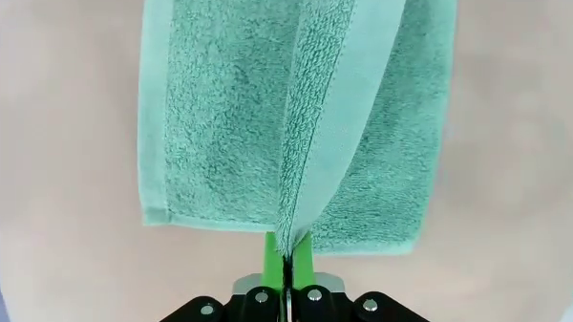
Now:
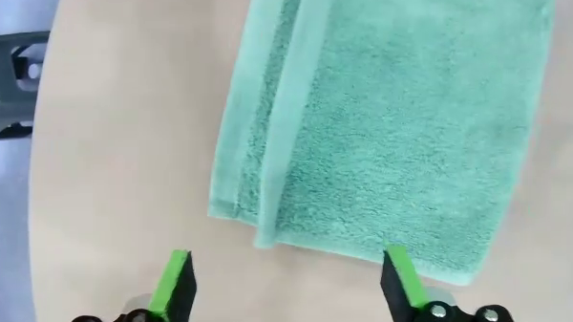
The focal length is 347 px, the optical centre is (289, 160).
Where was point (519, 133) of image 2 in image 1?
[441, 97]
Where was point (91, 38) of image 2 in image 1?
[11, 73]
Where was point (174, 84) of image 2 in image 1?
[90, 104]
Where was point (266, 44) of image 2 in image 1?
[169, 51]
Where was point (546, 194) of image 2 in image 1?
[481, 154]
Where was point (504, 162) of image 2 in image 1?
[429, 129]
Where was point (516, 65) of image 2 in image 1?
[428, 30]
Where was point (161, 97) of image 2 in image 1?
[81, 119]
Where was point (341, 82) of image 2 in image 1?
[246, 76]
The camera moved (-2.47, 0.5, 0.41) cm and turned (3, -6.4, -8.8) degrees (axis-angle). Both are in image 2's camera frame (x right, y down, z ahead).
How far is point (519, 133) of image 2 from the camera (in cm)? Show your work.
Same point in image 1: (441, 97)
Lens distortion: too large to triangulate
Estimated depth ≈ 18.6 cm
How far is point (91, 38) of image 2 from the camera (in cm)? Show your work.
Same point in image 1: (11, 73)
Lens distortion: too large to triangulate
Estimated depth ≈ 18.8 cm
